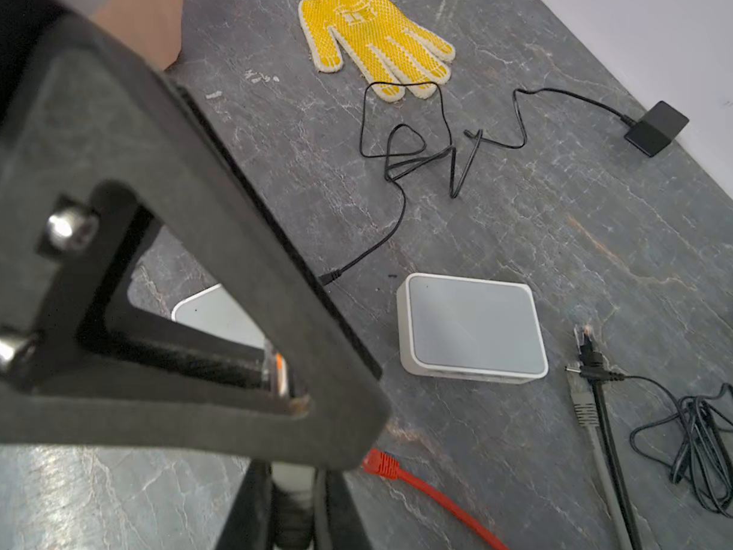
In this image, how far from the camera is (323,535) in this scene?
7.1 cm

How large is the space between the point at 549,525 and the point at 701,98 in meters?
0.465

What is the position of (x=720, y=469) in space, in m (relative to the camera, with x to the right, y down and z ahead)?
(0.247, 0.129, 0.356)

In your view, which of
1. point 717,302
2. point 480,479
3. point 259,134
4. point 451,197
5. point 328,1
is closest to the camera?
point 480,479

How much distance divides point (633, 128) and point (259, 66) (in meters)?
0.409

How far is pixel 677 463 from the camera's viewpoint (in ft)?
1.121

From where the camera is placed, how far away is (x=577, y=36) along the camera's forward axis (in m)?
0.576

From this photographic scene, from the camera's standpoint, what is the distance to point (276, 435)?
2.96 inches

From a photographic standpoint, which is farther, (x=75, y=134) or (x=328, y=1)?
(x=328, y=1)

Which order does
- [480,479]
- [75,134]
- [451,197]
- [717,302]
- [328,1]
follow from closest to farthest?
[75,134] < [480,479] < [451,197] < [717,302] < [328,1]

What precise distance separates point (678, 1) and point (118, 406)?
2.129 feet

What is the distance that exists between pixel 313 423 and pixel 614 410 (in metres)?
0.351

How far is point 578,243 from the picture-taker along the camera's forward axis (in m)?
0.421

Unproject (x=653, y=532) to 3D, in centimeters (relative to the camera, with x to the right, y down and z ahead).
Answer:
(18.9, 16.2, 33.1)

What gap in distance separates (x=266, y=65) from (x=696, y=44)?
18.36 inches

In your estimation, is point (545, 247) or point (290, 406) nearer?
point (290, 406)

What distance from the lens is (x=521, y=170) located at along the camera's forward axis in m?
0.442

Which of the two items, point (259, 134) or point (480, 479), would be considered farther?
point (259, 134)

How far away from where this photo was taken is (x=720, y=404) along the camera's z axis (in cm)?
39.0

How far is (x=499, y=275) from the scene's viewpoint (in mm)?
383

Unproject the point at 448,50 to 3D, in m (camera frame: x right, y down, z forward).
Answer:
(0.092, -0.248, 0.487)

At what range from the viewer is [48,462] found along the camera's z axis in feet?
0.760

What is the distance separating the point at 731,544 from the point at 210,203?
43.1 cm
